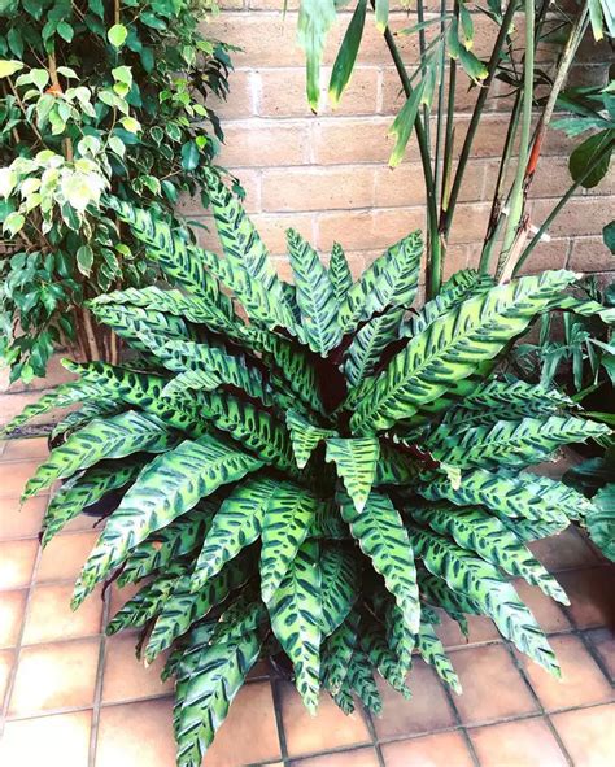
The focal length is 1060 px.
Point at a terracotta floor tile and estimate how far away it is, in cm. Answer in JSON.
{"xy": [517, 745], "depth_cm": 154.8}
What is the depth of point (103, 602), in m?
1.754
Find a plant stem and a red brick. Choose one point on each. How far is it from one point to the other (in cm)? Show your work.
Plant stem: pixel (427, 177), depth ≈ 164.5 cm
Red brick: pixel (317, 188), depth ≈ 205.1 cm
Difference across the image ≈ 17.6 cm
Depth difference = 205.1 - 164.5 = 40.6 cm
Straight-line distance = √(difference across the image² + depth difference²) = √(17.6² + 40.6²) = 44.3 cm
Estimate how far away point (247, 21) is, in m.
1.877
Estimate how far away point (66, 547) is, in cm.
187.9
